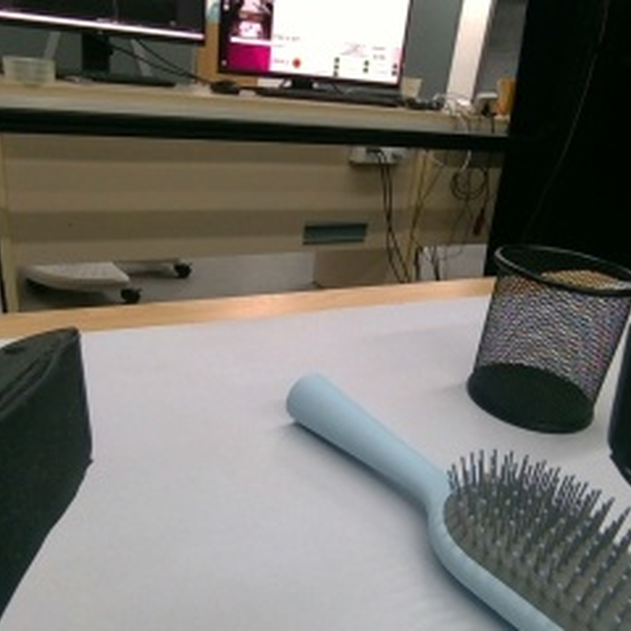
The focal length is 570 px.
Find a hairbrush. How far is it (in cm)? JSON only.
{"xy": [535, 542], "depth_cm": 22.0}
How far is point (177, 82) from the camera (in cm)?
166.3
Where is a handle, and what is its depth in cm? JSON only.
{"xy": [324, 411], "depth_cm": 31.6}
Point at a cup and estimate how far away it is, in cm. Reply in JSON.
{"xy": [561, 298], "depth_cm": 32.6}
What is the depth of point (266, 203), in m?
1.57
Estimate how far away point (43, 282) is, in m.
1.90
